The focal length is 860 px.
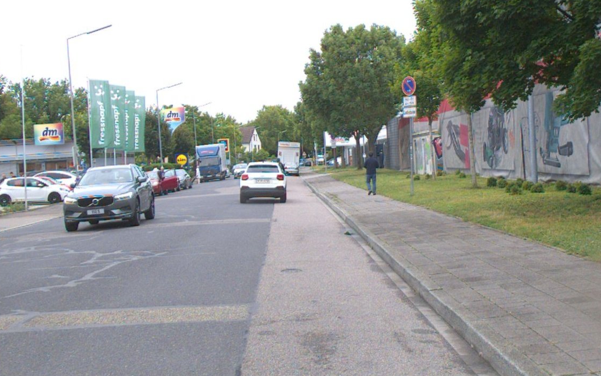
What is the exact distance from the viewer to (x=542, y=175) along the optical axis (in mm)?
29353

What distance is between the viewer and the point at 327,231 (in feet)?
64.0

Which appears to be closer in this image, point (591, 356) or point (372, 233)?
point (591, 356)

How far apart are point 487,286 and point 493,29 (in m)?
8.30

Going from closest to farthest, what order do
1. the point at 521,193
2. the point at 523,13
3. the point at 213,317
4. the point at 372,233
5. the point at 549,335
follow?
1. the point at 549,335
2. the point at 213,317
3. the point at 523,13
4. the point at 372,233
5. the point at 521,193

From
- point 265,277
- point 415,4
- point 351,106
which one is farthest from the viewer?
point 351,106

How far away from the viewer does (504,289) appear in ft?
29.6

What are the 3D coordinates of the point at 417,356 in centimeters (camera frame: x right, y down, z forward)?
(93, 128, 688)

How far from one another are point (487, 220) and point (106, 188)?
11.3 metres

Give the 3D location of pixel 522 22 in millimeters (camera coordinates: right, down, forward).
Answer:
(4751, -3389, 18176)

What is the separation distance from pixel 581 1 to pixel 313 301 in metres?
8.32

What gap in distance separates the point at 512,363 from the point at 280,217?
60.4 feet

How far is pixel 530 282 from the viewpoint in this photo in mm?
9177

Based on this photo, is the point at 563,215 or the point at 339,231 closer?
the point at 563,215

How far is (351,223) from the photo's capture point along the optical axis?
69.6ft

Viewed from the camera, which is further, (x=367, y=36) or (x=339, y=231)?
(x=367, y=36)

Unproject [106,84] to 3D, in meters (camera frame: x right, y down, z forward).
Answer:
(-11.87, -6.04, 53.99)

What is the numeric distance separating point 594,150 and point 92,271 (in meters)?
16.3

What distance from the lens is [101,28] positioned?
4651 centimetres

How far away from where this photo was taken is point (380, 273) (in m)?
12.0

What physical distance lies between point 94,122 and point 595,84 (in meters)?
41.9

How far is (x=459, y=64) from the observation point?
60.1 feet

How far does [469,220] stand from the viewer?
58.0ft
